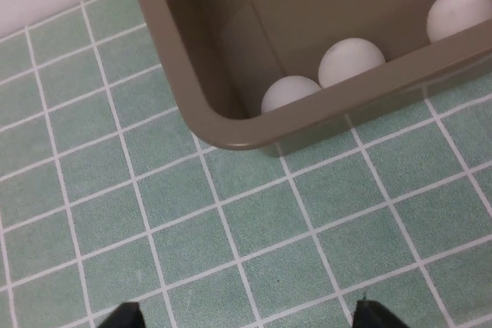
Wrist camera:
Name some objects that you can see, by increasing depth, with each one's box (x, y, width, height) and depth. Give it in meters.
1. white ball: [261, 76, 60, 38]; 0.298 m
2. white ball: [318, 38, 68, 50]; 0.299 m

